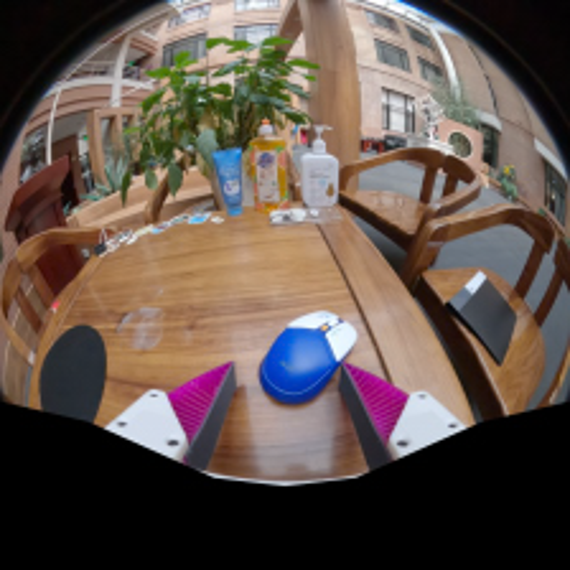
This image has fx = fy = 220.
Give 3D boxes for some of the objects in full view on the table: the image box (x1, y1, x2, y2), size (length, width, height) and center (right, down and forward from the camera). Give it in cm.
blue and white computer mouse: [260, 310, 356, 405], [10.0, 5.6, 4.0], [2.4, 6.4, 19.4] cm

